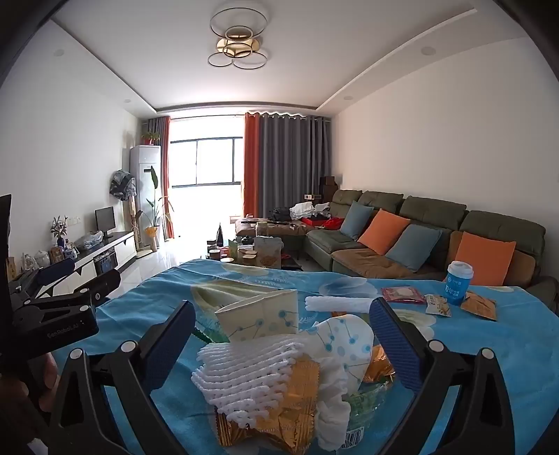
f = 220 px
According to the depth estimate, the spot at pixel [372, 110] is 2.30 meters from the camera.
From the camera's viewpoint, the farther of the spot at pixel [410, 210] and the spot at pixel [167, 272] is the spot at pixel [410, 210].
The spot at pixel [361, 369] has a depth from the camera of 0.16 meters.
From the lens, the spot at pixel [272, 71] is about 1.98 meters away.
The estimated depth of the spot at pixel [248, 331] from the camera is 0.17 meters.
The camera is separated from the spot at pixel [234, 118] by 3.43 meters.
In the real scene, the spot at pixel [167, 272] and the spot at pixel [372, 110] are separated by 3.01 meters, point to point.
